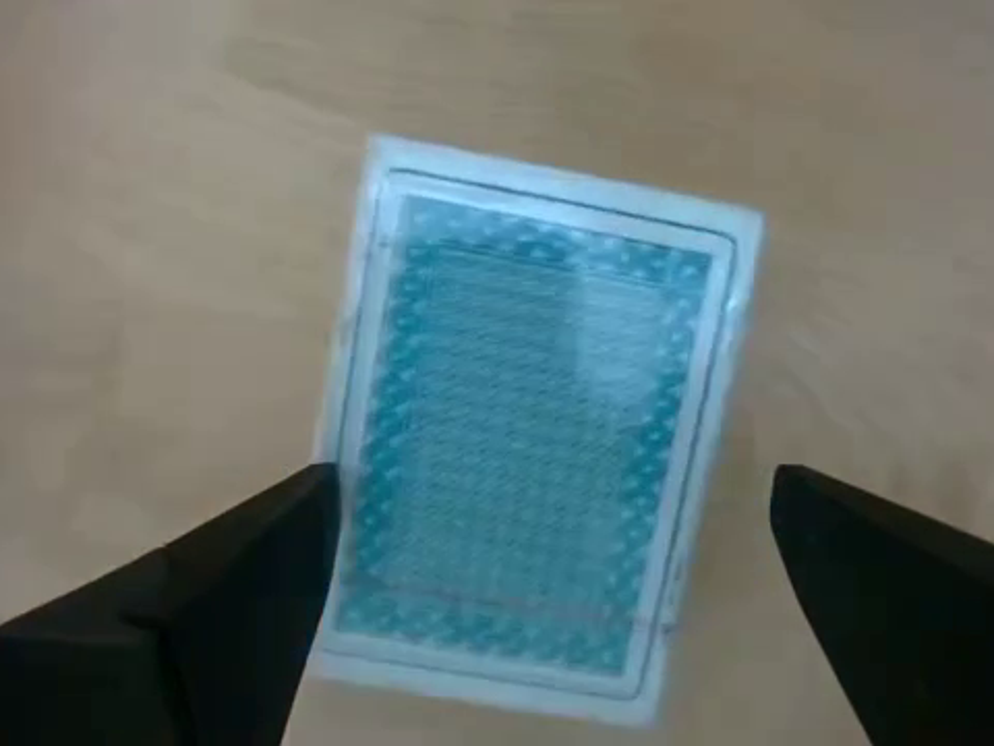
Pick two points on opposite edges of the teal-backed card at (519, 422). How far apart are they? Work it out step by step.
Real span: about 9.2 cm
Opposite edges: (464, 699), (569, 173)
Apparent span = sqrt((569 - 464)^2 + (699 - 173)^2) = 536 px
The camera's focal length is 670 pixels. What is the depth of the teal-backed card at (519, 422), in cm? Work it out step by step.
Distance = focal length * real span / apparent span = 670 * 9.2 / 536 = 11.5 cm
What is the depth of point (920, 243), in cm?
13.0
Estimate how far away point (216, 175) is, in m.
0.125
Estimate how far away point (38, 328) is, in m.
0.127
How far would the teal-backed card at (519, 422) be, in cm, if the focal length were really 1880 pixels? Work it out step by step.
Distance = focal length * real span / apparent span = 1880 * 9.2 / 536 = 32.3 cm
